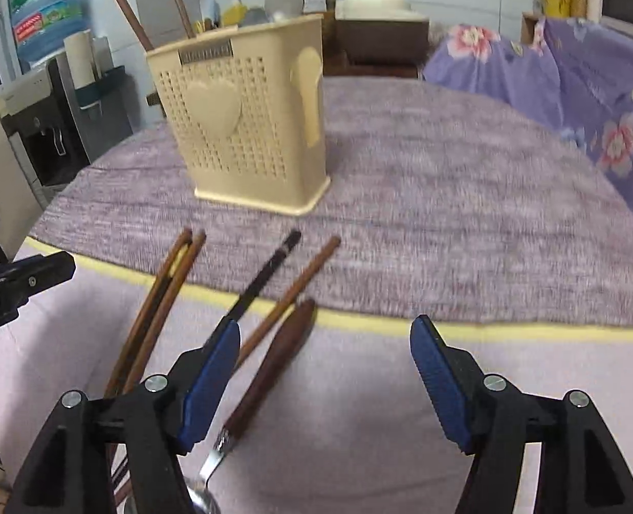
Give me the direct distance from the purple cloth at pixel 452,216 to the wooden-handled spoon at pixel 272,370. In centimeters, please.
Around 18.4 centimeters, point to point.
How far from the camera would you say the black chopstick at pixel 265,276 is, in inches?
It's about 8.5 inches away.
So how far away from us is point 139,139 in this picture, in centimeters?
46.0 centimeters.
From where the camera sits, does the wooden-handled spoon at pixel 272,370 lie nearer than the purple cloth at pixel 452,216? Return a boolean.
true
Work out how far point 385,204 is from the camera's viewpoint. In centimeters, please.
26.2 centimeters from the camera.
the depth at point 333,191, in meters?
I'd estimate 0.283 meters.
